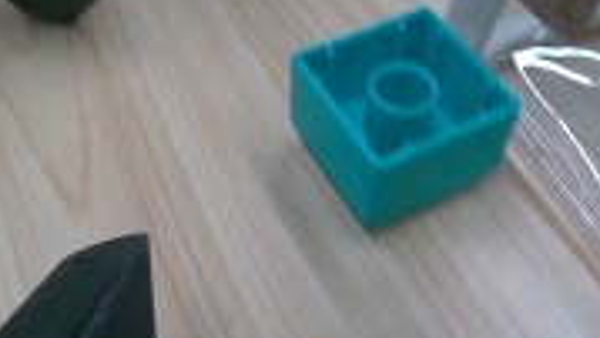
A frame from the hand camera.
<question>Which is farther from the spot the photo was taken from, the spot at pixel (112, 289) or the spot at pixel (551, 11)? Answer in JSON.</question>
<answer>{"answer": "spot at pixel (551, 11)"}</answer>
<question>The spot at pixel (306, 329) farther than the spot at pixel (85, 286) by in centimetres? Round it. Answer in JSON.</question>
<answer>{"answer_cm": 5}</answer>
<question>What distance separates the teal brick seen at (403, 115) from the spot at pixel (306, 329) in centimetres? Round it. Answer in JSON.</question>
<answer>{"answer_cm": 4}</answer>
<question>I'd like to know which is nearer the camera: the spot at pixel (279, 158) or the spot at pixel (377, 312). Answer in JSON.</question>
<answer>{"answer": "spot at pixel (377, 312)"}</answer>
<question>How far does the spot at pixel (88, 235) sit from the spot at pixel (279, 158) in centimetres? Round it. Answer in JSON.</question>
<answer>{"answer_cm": 4}</answer>
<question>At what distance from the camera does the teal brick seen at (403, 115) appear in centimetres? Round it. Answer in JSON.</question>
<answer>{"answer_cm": 13}</answer>
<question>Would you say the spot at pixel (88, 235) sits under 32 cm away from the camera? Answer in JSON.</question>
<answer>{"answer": true}</answer>
